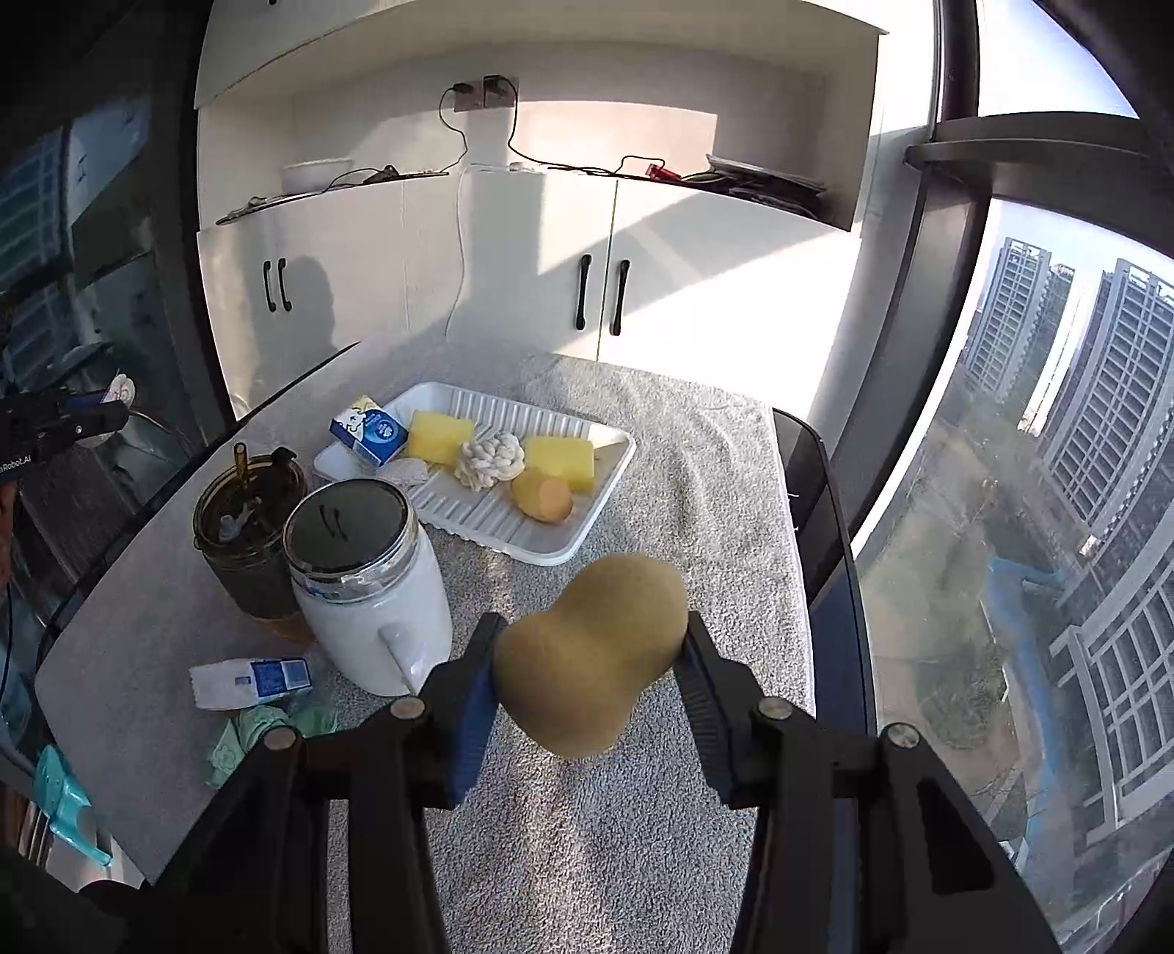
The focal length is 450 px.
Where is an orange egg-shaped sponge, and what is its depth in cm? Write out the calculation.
Pixel: (544, 496)
Edges: (509, 482), (572, 508)
Apparent size = √((572 − 509)² + (508 − 482)²) = 68 px
Actual size ≈ 5.9 cm
Depth = focal length × actual size / apparent size = 450 × 5.9 / 68 = 39.0 cm
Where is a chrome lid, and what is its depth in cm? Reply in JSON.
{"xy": [367, 588], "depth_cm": 19.6}
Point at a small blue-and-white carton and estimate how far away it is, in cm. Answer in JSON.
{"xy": [369, 430], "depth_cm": 40.4}
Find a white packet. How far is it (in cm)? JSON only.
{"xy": [250, 679], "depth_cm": 17.6}
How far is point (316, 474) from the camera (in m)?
0.371
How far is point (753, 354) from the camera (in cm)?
67.1
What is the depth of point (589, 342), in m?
0.731
